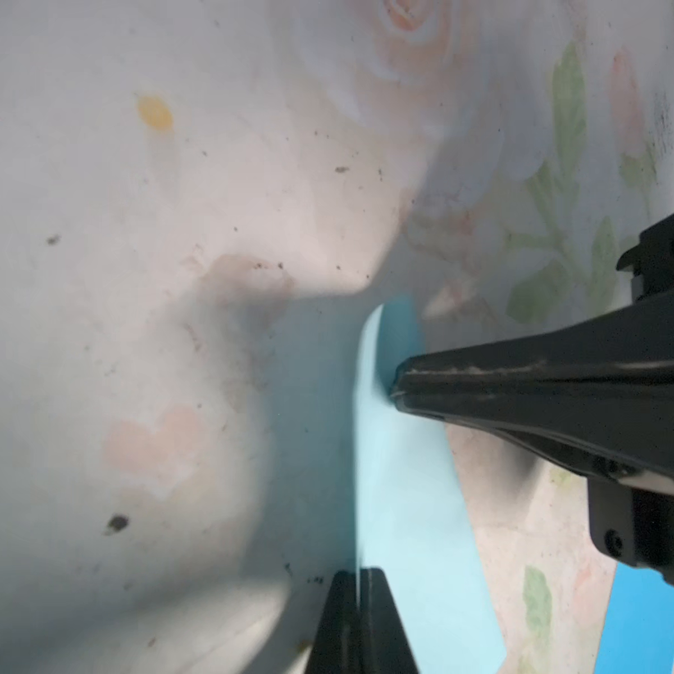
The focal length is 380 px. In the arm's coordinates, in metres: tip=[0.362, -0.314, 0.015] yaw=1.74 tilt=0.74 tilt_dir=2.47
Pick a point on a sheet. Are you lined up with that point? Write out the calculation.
Sheet: pixel (407, 501)
Spot straight below the gripper: (354, 570)
Error right in the picture ≈ 0.018 m
Error up in the picture ≈ 0.013 m
Picture right, in the arm's axes = (cos(yaw), sin(yaw)) = (cos(1.74), sin(1.74)) = (-0.168, 0.986)
Picture up, in the arm's axes = (-sin(yaw), cos(yaw)) = (-0.986, -0.168)
Move = error right × picture right + error up × picture up = 0.018 × (-0.168, 0.986) + 0.013 × (-0.986, -0.168) = (-0.016, 0.016) m
New position = tip + move = (0.362, -0.314) + (-0.016, 0.016) = (0.346, -0.298) m
Distance to move = √((-0.016)² + 0.016²) = 0.023 m
Lined up (within 0.02 m)? 0.023 ≥ 0.02, so no
